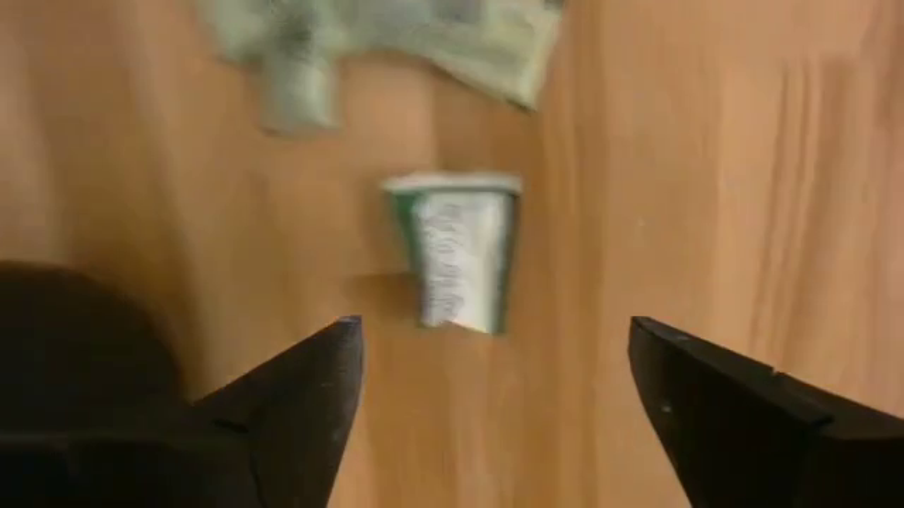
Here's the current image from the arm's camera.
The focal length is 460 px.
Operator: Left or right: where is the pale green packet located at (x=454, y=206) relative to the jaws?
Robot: left
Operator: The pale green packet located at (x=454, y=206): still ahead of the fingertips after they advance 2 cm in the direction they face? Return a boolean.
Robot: true
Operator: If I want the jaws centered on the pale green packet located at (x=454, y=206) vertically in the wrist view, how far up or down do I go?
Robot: up: 2.0 cm
